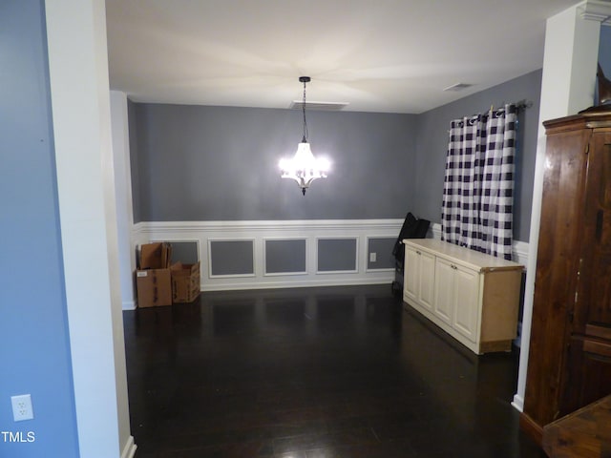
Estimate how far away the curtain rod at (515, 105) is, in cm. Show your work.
Edges: (490, 110), (533, 102)
True span ≈ 38.7 cm
Apparent span = √((533 − 490)² + (110 − 102)²) = 44 px
Focal length ≈ 360 px
Depth = focal length × true span ÷ apparent span = 360 × 38.7 ÷ 44 = 316.6 cm
